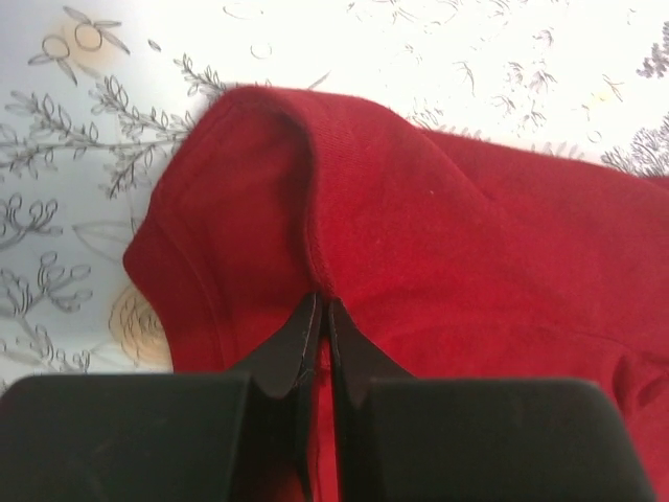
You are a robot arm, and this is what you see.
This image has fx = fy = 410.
(1) the depth at the spot at pixel (x=638, y=351)? [centimeters] Don't use digits.
Solution: twenty-two centimetres
(2) The spot at pixel (x=76, y=104) — depth? [centimeters] Don't use digits.
Solution: twelve centimetres
(3) How far off is the spot at pixel (x=362, y=85) from whoever took this picture? [centimeters] Don't use digits.
Solution: fourteen centimetres
